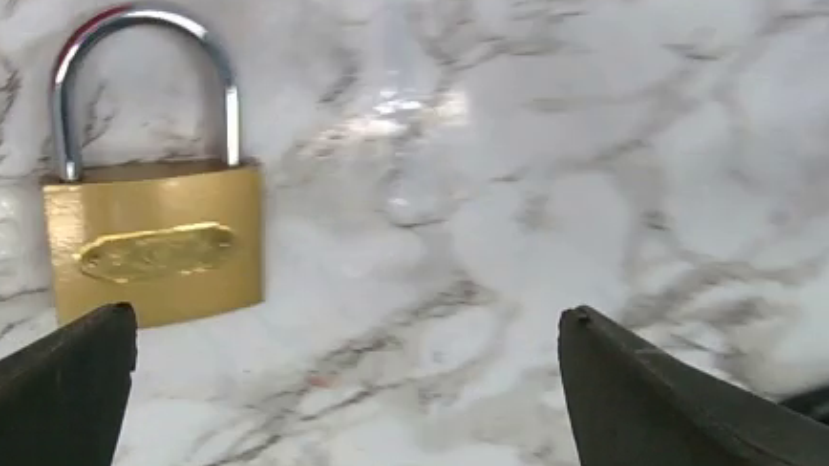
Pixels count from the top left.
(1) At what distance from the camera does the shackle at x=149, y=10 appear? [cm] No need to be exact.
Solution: 22cm.
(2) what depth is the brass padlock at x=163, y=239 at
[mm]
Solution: 232mm.
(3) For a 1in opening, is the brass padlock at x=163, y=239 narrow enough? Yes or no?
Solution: No.
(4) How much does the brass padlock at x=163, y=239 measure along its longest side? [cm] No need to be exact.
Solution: 10cm.
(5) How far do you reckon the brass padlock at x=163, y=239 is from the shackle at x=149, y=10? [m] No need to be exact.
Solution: 0.07m.
